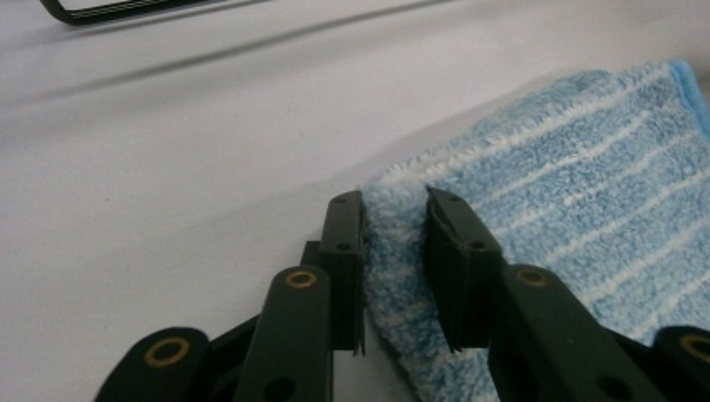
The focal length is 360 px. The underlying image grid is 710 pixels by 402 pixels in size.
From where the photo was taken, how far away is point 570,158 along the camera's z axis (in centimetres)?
11.1

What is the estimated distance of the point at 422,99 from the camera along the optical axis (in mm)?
144

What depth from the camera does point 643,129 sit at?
0.124 m

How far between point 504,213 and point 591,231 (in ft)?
0.090

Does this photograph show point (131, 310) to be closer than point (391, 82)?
Yes

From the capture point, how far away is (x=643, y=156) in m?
0.120

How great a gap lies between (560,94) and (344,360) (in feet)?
0.377

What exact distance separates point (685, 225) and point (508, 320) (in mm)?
96

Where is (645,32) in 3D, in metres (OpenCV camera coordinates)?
(0.162, -0.094, 0.201)

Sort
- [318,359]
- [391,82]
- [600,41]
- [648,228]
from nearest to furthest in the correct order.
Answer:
[318,359], [648,228], [391,82], [600,41]

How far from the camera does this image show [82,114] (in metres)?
0.109

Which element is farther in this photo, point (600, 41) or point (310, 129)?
point (600, 41)

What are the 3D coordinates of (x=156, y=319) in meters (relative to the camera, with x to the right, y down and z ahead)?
(-0.052, 0.031, 0.095)

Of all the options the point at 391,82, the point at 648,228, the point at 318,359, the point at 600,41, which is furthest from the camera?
the point at 600,41

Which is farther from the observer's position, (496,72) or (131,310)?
(496,72)

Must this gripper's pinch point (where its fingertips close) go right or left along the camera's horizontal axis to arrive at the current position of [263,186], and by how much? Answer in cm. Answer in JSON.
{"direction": "left", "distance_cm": 3.9}

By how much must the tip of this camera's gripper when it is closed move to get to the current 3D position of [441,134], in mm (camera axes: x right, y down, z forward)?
(23, -33, 26)

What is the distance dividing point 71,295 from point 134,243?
0.019 metres

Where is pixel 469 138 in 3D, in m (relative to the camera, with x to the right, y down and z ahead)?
(0.035, -0.019, 0.110)

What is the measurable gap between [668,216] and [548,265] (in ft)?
0.168

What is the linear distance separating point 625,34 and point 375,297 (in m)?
0.211

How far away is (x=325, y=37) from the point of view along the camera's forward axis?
0.469 ft

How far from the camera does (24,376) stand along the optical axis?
85mm

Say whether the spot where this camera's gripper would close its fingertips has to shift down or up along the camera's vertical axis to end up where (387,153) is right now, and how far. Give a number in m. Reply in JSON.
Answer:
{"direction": "up", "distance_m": 0.025}

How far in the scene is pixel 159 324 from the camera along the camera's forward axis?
9.5 cm

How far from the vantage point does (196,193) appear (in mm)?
109

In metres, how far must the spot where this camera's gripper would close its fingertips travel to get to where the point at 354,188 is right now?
0.018
